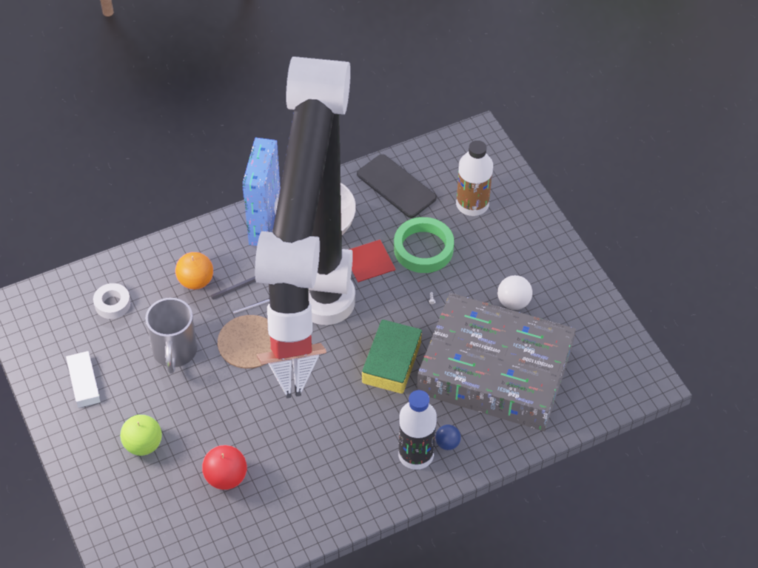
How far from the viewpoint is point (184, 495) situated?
7.644 ft

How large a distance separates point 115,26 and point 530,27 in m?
1.096

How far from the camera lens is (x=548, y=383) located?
7.817 feet

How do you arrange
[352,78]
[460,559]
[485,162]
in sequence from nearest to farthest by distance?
[485,162] → [460,559] → [352,78]

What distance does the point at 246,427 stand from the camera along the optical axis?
2.401 meters

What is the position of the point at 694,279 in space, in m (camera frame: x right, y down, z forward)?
(0.735, -0.011, 3.549)

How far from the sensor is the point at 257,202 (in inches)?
98.97

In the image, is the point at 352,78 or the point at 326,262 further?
the point at 352,78

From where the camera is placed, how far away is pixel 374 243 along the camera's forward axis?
2.614 metres

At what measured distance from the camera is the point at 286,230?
2086mm

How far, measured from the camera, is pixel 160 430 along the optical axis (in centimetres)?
235.4

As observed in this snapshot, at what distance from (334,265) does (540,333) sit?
0.347 metres

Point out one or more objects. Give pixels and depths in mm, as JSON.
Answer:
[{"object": "box", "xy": [261, 188], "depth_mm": 2484}]

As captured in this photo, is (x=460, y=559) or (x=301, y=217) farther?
(x=460, y=559)

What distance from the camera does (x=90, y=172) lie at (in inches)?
146.60

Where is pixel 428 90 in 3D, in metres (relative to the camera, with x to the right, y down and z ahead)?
(0.126, -0.494, 3.893)

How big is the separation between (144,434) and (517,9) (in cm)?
211.5

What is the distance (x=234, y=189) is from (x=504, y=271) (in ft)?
4.145
